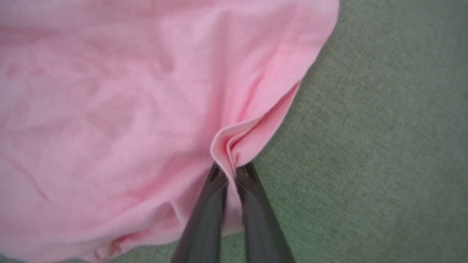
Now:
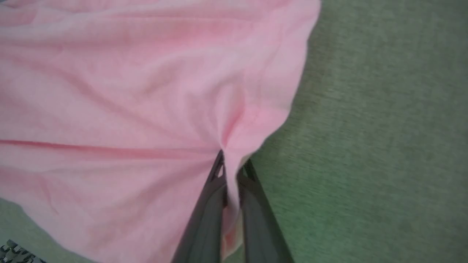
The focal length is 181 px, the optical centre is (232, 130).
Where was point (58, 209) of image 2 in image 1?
out of view
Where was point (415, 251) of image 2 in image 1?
out of view
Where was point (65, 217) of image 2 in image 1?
out of view
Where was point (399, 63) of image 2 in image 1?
out of view
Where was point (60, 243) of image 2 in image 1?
out of view
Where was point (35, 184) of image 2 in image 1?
out of view
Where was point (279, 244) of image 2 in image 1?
on the gripper
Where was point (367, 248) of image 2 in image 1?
out of view
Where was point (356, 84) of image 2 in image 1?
out of view
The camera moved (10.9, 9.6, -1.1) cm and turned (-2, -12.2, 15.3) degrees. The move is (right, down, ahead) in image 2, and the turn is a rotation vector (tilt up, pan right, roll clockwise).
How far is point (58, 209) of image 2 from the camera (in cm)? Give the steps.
In image 1: out of view, so can't triangulate
Depth ≈ 11.5 cm
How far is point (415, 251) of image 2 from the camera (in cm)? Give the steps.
In image 1: out of view, so can't triangulate
Depth ≈ 9.0 cm
